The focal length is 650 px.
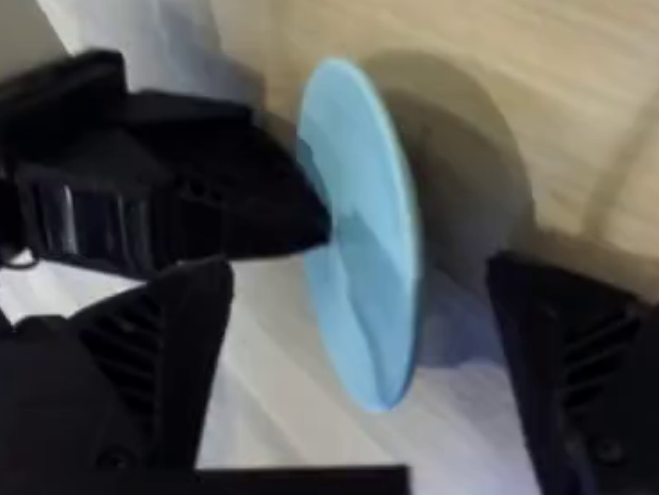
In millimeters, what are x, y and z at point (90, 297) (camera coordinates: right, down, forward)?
(-173, 36, 481)

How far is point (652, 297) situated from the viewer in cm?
17.4

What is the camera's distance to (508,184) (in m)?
0.198

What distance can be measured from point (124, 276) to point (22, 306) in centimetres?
44.1

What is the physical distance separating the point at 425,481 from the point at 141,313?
14.9 centimetres

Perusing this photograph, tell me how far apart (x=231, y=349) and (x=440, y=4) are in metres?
0.215

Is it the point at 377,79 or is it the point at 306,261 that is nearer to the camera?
the point at 377,79

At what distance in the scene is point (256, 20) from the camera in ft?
0.878

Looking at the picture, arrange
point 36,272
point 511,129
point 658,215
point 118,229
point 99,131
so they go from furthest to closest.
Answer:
point 36,272, point 99,131, point 118,229, point 511,129, point 658,215

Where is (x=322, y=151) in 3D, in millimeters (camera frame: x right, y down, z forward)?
(-3, -35, 238)

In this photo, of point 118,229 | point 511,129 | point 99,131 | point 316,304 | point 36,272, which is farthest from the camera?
point 36,272

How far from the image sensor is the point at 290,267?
0.291 metres

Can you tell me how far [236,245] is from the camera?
226 millimetres

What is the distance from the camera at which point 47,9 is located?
0.416 metres

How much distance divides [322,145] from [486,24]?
0.074m

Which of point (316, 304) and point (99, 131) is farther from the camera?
point (316, 304)

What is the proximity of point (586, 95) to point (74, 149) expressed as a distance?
0.549 feet

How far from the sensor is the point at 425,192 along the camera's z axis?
0.224 meters

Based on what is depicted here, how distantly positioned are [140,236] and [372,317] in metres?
0.080

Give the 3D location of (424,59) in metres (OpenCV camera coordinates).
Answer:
(0.031, -0.061, 0.210)

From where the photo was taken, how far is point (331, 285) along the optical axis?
24.9cm

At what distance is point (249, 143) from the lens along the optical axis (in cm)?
26.3

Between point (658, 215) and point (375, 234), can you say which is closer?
point (658, 215)
